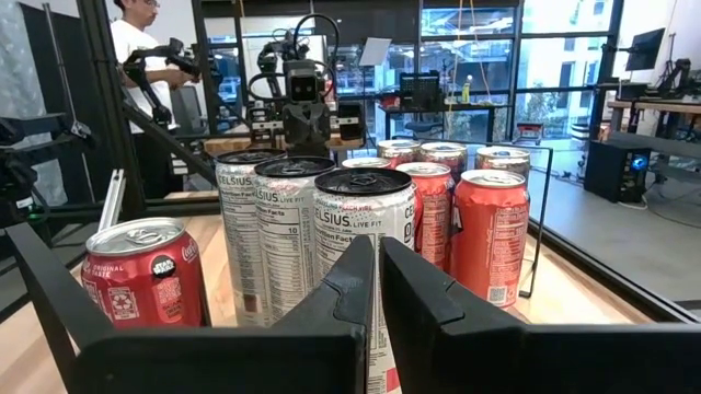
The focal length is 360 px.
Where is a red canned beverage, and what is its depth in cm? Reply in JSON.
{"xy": [429, 174], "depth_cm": 33.4}
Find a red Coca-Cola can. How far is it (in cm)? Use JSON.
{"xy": [142, 266], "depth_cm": 20.2}
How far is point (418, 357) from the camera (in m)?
0.07
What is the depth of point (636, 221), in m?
2.78
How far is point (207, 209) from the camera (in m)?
0.77
